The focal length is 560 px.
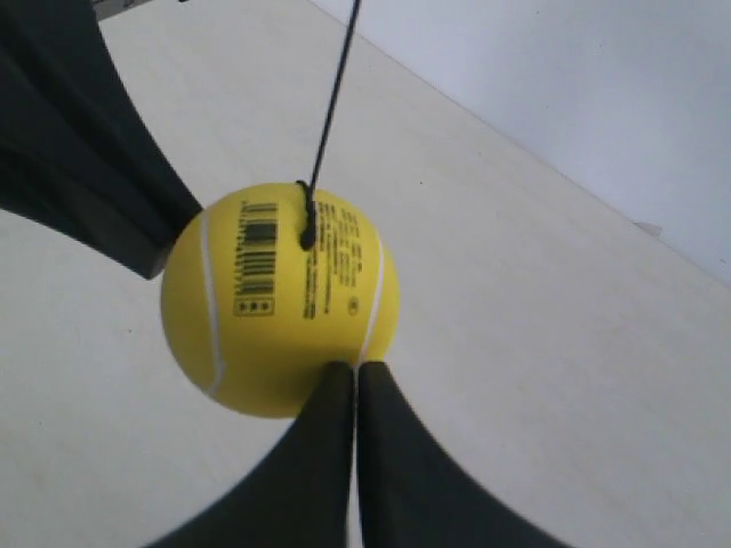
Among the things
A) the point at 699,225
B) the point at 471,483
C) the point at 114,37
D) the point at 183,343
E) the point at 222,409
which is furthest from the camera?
the point at 114,37

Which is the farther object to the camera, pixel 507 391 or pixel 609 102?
pixel 609 102

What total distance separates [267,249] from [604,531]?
9.25 inches

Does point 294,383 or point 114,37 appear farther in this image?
point 114,37

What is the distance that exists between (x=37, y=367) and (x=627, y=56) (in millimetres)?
439

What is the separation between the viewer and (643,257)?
1.424ft

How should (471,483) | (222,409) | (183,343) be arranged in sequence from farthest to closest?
(222,409) > (183,343) > (471,483)

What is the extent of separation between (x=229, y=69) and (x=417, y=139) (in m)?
0.19

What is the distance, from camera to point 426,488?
0.235 feet

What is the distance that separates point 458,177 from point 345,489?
412mm

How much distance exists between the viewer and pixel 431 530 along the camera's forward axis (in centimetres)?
6.1

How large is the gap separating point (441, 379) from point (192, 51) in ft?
1.31

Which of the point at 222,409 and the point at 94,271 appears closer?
the point at 222,409

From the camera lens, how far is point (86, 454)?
0.772 feet

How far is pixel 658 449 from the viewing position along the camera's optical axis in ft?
0.98

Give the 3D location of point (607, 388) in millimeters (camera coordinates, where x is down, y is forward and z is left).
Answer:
(80, 325, -139)

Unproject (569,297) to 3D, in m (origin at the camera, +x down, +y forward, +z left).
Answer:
(0.032, 0.379, -0.138)

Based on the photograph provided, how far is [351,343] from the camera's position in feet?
0.37

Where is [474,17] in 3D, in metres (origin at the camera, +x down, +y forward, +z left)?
(-0.215, 0.526, -0.103)

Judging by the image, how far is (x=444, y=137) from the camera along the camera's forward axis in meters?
0.52

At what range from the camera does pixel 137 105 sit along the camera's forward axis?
1.451ft

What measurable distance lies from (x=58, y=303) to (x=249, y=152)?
0.18m

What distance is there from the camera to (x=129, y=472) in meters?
0.23
